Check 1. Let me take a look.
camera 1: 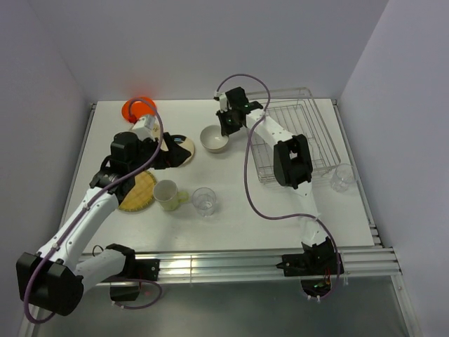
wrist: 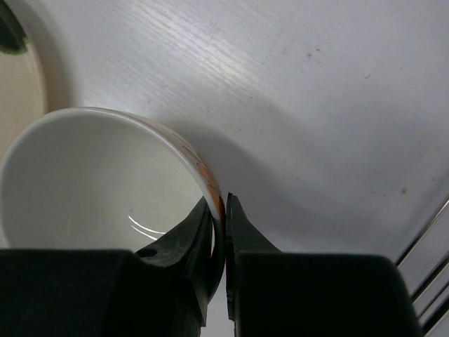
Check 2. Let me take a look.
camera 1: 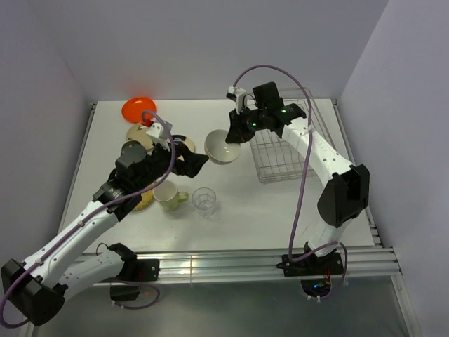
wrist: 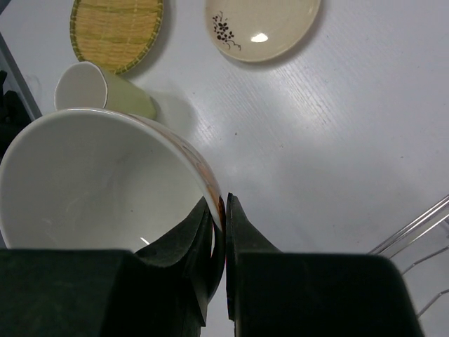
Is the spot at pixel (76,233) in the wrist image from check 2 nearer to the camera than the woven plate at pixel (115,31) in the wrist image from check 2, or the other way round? The spot at pixel (76,233) in the wrist image from check 2
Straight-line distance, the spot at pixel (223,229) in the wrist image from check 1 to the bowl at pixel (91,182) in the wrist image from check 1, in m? 0.099 metres
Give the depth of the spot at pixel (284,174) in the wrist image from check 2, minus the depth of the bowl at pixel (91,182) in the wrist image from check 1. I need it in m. 0.181 metres
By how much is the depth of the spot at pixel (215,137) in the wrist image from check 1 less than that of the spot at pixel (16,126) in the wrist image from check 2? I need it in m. 0.319 metres
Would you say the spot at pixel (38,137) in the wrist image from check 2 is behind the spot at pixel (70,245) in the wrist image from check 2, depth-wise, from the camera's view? No
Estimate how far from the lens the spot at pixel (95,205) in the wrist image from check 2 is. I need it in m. 0.174 metres
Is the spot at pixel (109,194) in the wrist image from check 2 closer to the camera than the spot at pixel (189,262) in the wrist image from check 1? No
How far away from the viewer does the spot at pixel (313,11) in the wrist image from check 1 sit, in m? 0.152 metres
